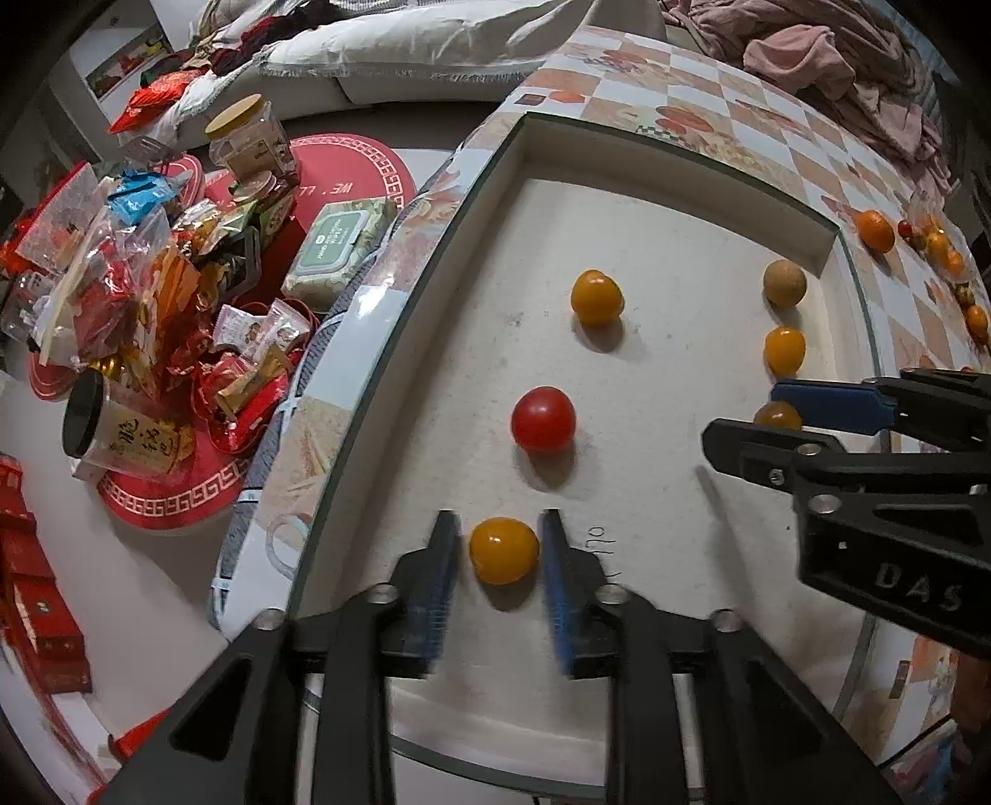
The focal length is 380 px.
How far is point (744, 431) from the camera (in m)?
0.10
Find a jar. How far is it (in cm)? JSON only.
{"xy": [247, 140], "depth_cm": 36.5}
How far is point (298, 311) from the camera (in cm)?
34.9
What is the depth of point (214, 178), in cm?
53.7
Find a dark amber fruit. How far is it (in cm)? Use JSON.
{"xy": [777, 415], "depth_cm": 12.0}
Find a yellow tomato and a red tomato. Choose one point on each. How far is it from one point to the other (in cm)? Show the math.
Yellow tomato: at (503, 550), depth ≈ 11.1 cm
Red tomato: at (544, 420), depth ≈ 12.1 cm
Difference in the image plane ≈ 4.1 cm
Depth difference = 12.1 − 11.1 = 1.0 cm
Total distance = √(difference in the image plane² + depth difference²) = √(4.1² + 1.0²) = 4.2 cm
